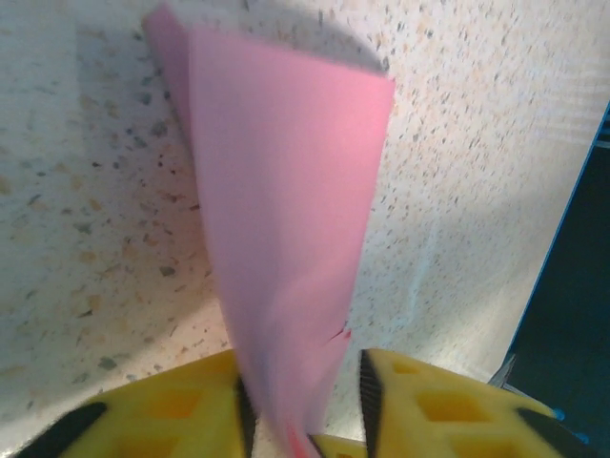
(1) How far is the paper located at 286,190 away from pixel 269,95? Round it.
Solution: ~1 inch
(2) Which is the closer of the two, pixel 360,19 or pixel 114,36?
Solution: Pixel 114,36 is in front.
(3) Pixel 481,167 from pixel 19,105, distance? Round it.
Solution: Looks like 9 inches.
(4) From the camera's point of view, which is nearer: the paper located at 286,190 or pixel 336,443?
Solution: The paper located at 286,190, I think.
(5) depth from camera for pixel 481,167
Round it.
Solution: I'd estimate 9 inches.
